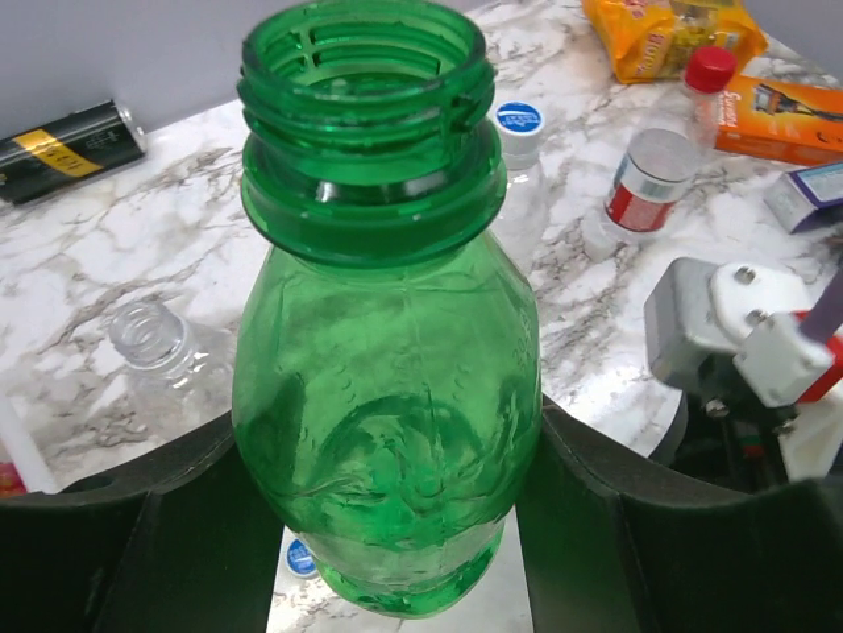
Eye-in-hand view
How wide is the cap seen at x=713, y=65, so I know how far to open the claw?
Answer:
3.1 cm
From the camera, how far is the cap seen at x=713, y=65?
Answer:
35.7 cm
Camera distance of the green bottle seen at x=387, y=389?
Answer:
7.2 cm
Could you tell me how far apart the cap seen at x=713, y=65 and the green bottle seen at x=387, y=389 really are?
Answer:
39.9 cm
